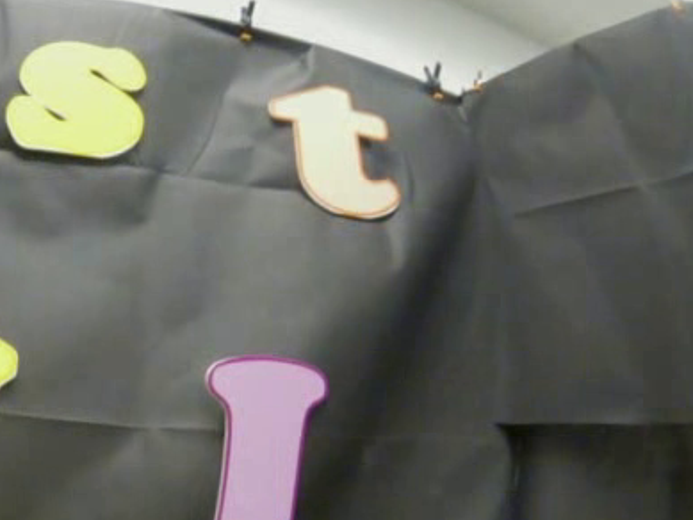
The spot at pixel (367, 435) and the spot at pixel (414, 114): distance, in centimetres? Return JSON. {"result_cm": 81.8}
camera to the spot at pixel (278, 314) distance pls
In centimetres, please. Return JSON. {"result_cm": 82.2}
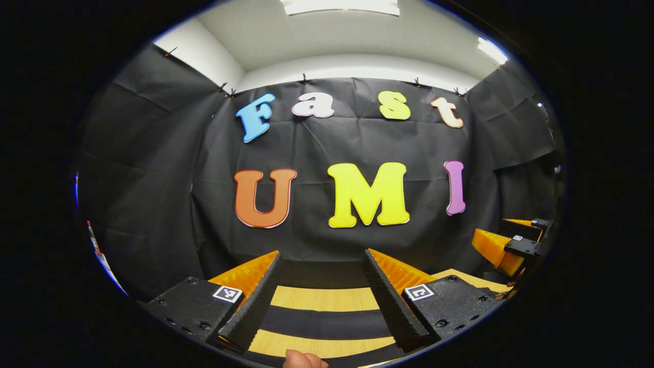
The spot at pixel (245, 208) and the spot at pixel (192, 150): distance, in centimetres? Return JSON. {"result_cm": 52.4}
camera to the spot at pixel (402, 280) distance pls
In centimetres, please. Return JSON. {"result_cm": 8.2}
